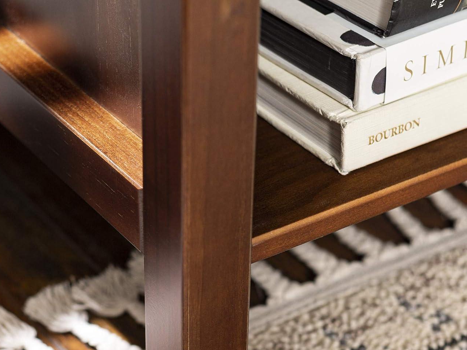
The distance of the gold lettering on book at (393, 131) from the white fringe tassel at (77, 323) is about 26.6 centimeters.
